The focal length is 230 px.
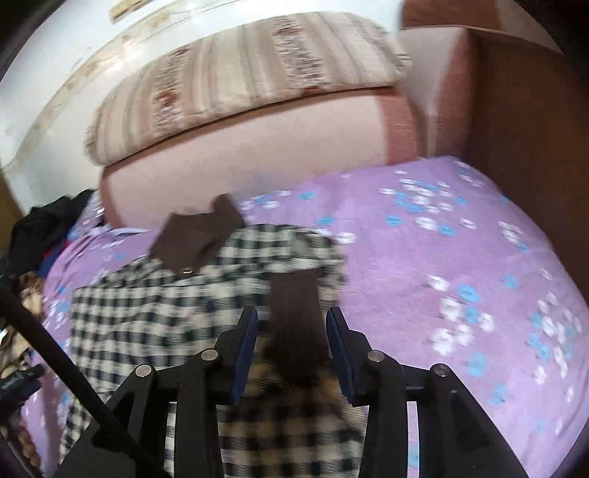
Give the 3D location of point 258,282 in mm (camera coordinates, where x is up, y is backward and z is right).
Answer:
(-32, -244, -35)

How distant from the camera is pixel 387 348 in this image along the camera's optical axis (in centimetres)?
18.1

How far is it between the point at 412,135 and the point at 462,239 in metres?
0.272

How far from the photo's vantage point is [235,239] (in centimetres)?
29.9

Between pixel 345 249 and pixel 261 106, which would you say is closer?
pixel 345 249

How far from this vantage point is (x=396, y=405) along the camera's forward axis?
49 mm

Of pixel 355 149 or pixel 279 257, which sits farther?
pixel 355 149

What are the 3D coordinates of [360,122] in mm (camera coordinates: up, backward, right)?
(244, -357, 130)

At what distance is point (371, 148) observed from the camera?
383 mm

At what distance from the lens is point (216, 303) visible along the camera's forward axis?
0.234 metres

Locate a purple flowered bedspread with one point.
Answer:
(460, 257)

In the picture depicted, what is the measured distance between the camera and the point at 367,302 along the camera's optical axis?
21.8 centimetres

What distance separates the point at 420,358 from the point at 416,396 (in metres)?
0.139

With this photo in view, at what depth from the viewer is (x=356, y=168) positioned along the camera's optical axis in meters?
0.404

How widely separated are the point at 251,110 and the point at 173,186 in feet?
0.706

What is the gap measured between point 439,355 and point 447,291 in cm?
7.3

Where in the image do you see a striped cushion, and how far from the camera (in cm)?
(239, 81), 30.0 cm

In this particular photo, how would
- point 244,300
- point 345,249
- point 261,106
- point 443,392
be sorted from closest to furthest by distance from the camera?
1. point 443,392
2. point 244,300
3. point 345,249
4. point 261,106

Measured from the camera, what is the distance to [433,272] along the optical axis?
21.9 centimetres

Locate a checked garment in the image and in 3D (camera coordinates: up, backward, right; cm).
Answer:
[191,294], at (-5.1, -25.2, -12.0)
